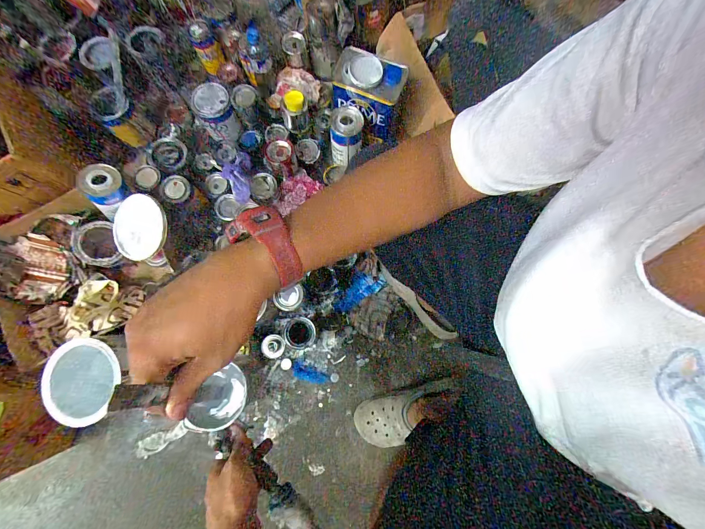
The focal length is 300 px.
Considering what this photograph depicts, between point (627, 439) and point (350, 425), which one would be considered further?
point (350, 425)

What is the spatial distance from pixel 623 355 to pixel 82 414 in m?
0.855

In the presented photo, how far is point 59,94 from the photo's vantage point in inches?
29.32

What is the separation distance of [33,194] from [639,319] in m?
1.084

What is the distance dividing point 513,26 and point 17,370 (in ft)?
4.311

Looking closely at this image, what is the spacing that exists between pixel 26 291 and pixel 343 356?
76.3cm

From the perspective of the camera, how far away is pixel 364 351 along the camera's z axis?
0.800m

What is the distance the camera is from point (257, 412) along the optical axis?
2.475 feet

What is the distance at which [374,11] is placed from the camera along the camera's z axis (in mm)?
779

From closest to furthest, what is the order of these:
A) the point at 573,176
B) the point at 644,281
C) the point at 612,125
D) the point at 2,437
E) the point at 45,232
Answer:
the point at 644,281 → the point at 612,125 → the point at 573,176 → the point at 2,437 → the point at 45,232

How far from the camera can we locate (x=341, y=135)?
0.717 metres

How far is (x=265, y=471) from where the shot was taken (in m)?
0.424

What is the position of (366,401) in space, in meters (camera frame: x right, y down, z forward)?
(0.035, 0.354, 0.772)

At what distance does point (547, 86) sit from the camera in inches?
9.02

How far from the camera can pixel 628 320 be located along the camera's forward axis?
0.242 meters

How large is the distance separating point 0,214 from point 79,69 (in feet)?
1.383

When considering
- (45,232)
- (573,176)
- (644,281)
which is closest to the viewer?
(644,281)

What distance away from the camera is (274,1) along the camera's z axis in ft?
3.212

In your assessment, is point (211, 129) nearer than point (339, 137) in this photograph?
No

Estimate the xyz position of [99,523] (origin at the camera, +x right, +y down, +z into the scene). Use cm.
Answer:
(-57.5, 58.9, 67.8)

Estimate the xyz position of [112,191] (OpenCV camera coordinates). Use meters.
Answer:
(-0.540, -0.164, 0.674)

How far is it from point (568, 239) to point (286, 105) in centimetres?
71.0

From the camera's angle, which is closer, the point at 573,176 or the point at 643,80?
the point at 643,80
